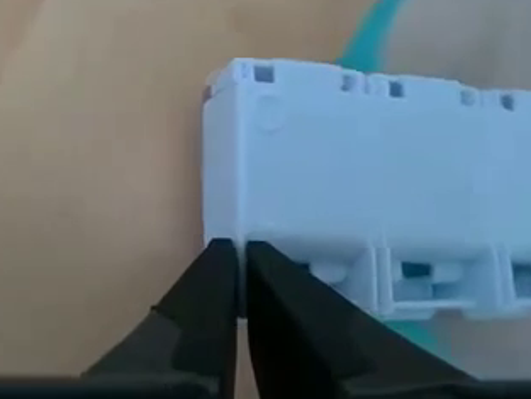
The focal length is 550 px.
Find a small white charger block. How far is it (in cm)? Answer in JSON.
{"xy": [489, 204], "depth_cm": 12.3}
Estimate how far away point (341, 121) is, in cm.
11.8
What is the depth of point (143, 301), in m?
0.127
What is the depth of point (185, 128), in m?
0.137
